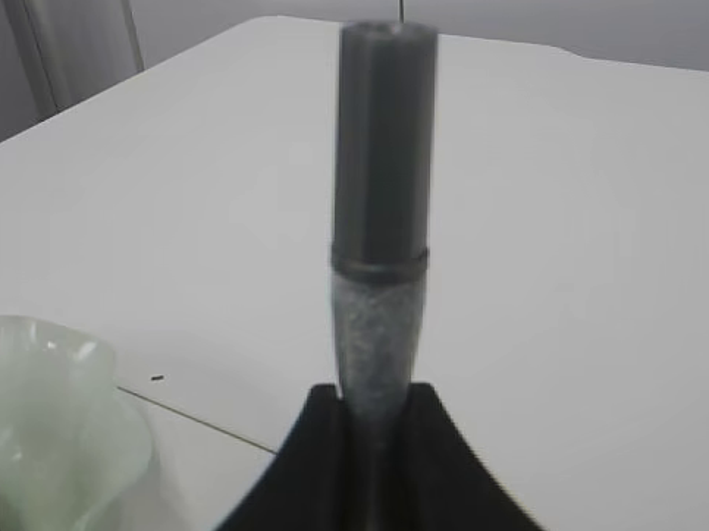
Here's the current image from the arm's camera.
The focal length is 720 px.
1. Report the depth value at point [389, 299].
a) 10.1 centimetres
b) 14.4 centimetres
a)
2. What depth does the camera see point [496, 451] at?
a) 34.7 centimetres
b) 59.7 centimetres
a)
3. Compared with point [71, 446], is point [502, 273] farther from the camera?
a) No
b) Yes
b)
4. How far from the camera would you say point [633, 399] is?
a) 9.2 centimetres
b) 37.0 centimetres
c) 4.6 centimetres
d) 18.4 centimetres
b)
